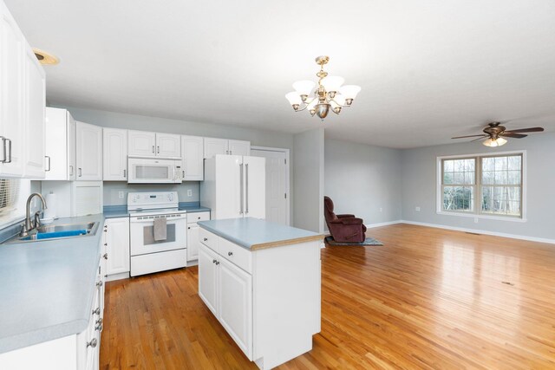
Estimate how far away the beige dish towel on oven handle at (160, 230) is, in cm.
358.8
